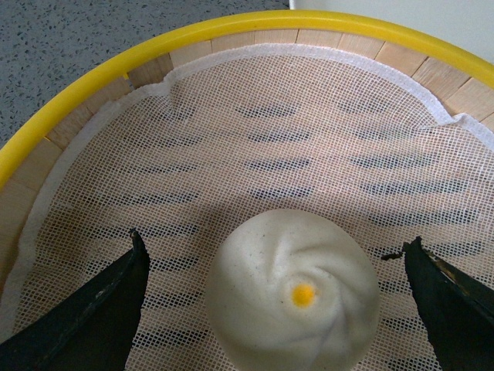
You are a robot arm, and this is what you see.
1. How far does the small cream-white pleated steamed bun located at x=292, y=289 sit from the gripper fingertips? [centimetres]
1.9 cm.
